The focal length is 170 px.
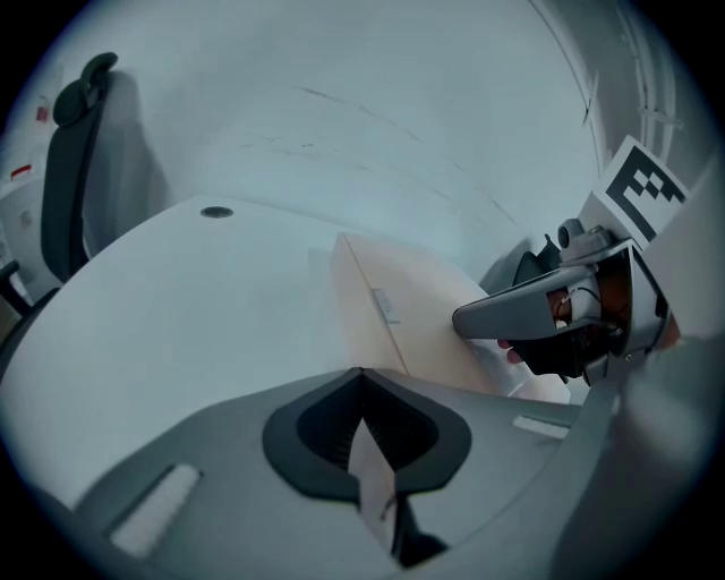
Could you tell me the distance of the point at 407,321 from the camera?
0.138 meters

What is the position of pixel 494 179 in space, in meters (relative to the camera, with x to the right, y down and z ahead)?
(0.496, -0.401, 0.483)

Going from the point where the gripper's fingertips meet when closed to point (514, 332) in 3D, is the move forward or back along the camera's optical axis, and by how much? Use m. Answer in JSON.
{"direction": "back", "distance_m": 0.022}

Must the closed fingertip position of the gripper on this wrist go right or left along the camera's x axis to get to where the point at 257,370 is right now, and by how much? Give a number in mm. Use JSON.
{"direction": "left", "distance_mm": 94}

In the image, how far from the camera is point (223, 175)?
315mm

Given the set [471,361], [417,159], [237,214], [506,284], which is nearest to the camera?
[471,361]

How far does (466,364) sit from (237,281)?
0.827 feet

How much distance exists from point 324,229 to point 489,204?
641 millimetres

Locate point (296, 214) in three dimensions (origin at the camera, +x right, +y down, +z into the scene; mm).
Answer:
(-175, -191, 419)

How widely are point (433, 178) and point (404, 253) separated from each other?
0.377m

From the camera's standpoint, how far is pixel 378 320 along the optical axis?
5.27 inches

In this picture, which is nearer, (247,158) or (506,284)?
(247,158)

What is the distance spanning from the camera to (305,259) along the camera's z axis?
0.890 ft

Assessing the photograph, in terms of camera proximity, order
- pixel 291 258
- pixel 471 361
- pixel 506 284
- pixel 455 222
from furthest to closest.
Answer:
1. pixel 506 284
2. pixel 455 222
3. pixel 291 258
4. pixel 471 361

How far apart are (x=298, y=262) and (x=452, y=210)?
21.72 inches

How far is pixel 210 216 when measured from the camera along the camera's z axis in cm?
25.4

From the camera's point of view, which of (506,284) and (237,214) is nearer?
(237,214)

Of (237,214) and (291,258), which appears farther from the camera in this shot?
(237,214)

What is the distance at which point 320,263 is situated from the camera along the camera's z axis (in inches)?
11.04

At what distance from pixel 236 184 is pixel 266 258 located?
0.305 metres

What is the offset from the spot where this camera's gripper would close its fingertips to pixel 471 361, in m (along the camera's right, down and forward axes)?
(0.086, 0.012, 0.015)

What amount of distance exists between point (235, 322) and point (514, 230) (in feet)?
3.531

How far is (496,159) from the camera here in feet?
1.420

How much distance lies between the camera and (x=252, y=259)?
0.714ft

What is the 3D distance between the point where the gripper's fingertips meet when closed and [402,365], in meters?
0.021

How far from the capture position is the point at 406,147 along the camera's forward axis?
38.5 centimetres

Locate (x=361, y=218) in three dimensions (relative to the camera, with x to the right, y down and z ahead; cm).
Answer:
(0.0, -20.3, 48.8)
